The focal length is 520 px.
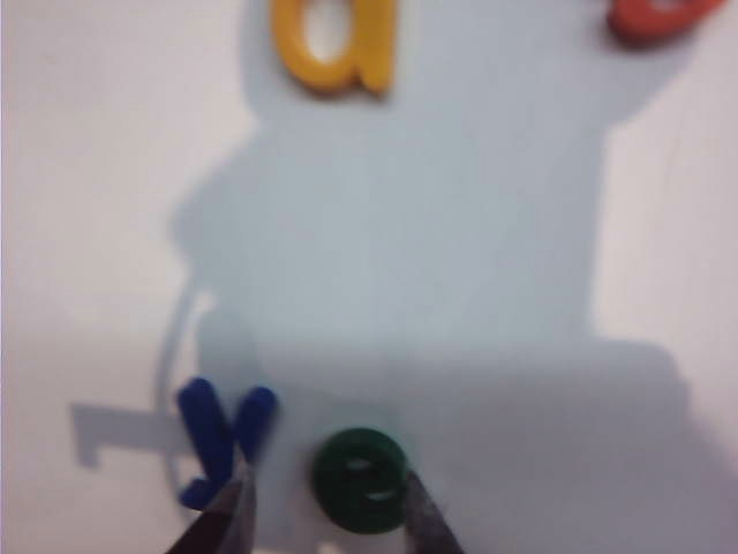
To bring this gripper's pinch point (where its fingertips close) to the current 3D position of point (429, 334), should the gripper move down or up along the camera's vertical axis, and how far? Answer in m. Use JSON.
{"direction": "up", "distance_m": 0.025}

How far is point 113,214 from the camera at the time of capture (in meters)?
0.118

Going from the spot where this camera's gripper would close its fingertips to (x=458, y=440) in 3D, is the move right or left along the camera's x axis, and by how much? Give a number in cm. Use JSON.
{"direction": "right", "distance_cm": 2.7}

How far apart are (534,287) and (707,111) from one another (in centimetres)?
4.3

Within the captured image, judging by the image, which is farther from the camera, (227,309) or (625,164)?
(227,309)

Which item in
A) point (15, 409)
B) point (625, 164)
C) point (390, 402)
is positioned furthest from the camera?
point (15, 409)

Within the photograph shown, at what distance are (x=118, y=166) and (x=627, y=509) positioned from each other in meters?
0.134

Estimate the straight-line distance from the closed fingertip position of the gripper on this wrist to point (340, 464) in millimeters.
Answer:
26

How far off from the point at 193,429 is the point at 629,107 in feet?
0.374

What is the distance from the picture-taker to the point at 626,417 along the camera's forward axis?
0.109 meters

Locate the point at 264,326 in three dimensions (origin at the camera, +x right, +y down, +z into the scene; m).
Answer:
(-0.025, 0.011, 0.119)

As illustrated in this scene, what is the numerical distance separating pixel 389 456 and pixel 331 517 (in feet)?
0.069

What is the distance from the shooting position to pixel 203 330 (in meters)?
0.122

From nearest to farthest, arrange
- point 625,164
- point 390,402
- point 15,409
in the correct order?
1. point 625,164
2. point 390,402
3. point 15,409

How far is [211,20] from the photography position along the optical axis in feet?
0.338

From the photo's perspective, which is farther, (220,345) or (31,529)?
(31,529)

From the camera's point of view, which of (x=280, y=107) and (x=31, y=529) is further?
(x=31, y=529)

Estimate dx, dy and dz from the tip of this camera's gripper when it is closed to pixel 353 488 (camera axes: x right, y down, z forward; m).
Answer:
(0.004, 0.012, 0.026)

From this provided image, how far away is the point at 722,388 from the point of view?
105mm

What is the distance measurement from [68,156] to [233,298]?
0.048 metres

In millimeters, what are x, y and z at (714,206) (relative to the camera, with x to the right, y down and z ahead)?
(62, -13, 96)

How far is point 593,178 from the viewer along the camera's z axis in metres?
0.099

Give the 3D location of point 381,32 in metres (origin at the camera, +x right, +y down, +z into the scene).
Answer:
(0.001, -0.044, 0.095)

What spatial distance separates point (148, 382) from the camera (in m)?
0.128

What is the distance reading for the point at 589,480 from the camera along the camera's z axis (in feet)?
0.375

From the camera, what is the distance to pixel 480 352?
111mm

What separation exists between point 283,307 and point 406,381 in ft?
0.105
